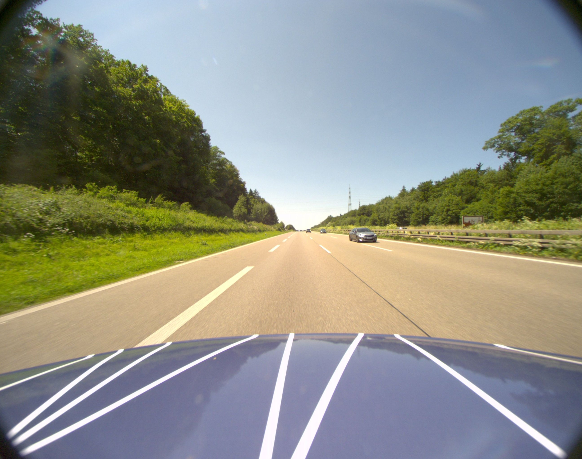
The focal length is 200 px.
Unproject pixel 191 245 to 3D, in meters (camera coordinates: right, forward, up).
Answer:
(-9.10, 18.54, -1.21)

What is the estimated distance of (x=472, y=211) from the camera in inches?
1859

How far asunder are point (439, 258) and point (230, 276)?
9.81 metres

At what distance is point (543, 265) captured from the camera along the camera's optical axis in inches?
305

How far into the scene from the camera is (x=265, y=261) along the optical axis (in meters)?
10.8

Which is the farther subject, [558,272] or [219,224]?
[219,224]

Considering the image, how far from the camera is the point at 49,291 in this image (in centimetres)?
565

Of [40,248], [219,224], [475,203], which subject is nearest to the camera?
[40,248]

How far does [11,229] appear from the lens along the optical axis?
8.46 m

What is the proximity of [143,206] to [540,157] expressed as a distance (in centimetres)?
7449

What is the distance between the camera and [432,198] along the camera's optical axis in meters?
76.9

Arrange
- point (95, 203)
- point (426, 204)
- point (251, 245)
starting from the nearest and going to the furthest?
point (95, 203), point (251, 245), point (426, 204)

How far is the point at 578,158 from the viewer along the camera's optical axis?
33.9 m

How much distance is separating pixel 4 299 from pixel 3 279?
9.04ft

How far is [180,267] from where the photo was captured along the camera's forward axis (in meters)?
9.80

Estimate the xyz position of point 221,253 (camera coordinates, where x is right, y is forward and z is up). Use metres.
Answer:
(-5.54, 15.93, -1.66)

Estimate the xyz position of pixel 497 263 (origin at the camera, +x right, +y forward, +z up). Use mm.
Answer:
(8425, 8370, -1283)

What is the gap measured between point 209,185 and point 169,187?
814 inches

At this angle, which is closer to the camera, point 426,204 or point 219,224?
point 219,224

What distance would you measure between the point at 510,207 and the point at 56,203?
2362 inches

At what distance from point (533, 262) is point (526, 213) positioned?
42.8 meters

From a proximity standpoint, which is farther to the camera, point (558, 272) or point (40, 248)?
point (40, 248)

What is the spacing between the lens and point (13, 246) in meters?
7.97
